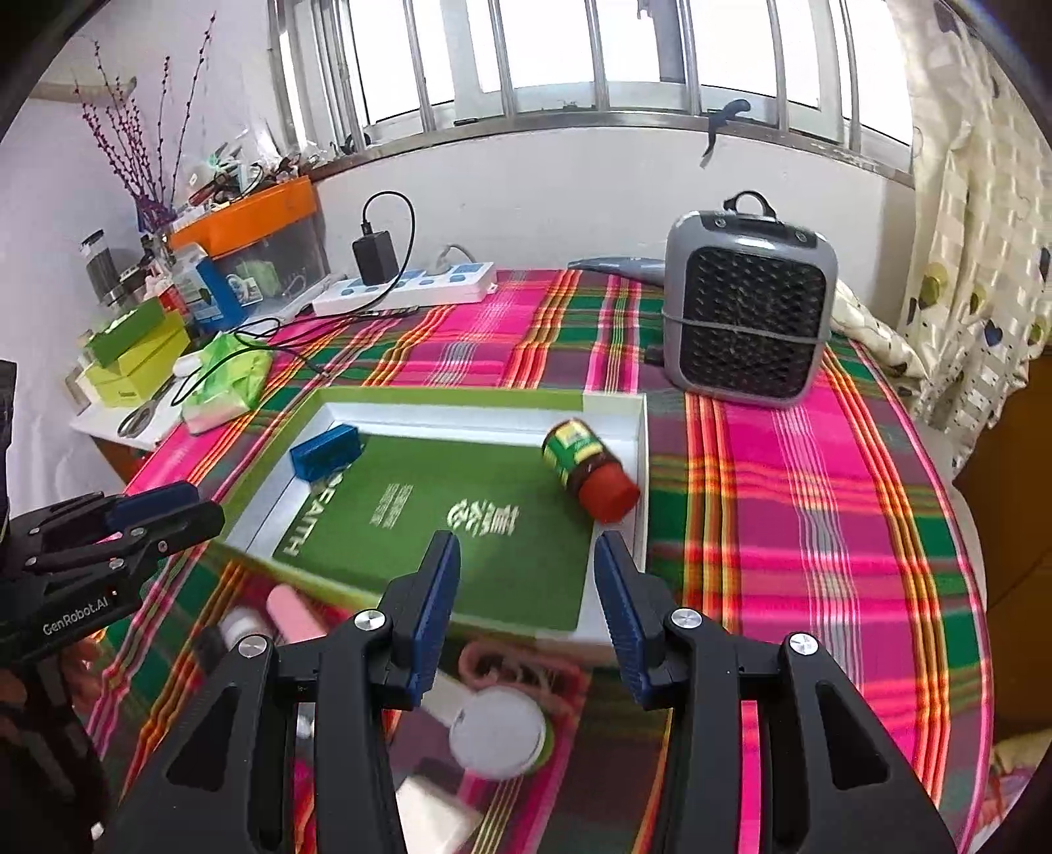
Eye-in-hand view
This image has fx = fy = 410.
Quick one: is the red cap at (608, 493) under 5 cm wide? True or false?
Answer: True
